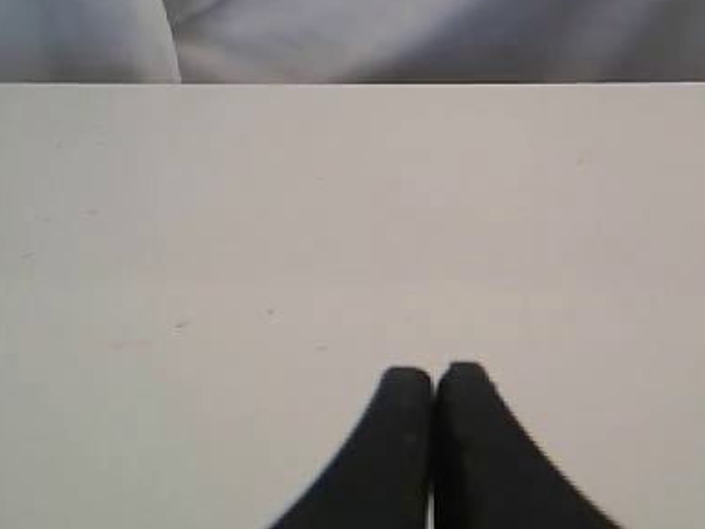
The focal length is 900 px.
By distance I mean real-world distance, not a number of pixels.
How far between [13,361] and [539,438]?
0.24m

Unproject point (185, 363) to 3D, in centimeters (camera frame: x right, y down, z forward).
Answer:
(-7.7, 4.6, 43.0)

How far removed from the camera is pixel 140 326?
45.6 cm

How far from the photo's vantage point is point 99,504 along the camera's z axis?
14.33 inches

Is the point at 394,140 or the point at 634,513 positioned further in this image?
the point at 394,140

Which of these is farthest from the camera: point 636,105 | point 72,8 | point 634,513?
point 72,8

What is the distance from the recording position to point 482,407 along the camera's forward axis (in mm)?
103

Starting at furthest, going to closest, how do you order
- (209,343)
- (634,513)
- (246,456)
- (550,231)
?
1. (550,231)
2. (209,343)
3. (246,456)
4. (634,513)

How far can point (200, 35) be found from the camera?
923mm

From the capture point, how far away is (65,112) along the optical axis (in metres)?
0.67

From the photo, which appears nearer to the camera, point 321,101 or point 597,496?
point 597,496

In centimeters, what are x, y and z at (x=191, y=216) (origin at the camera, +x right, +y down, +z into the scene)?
(-9.4, -2.8, 54.0)

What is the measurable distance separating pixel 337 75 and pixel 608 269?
0.52 m

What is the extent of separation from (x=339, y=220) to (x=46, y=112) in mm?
273

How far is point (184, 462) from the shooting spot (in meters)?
0.38

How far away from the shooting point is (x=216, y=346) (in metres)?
0.44

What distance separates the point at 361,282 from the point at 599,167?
18.9cm

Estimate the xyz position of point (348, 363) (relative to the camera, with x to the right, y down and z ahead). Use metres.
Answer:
(-0.001, 0.046, 0.422)

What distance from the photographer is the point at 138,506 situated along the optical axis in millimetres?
362

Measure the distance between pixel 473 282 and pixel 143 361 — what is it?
0.17 m

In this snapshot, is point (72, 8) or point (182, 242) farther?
point (72, 8)

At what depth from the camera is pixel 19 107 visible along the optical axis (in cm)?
68.7

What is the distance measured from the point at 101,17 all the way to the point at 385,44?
26.8 centimetres
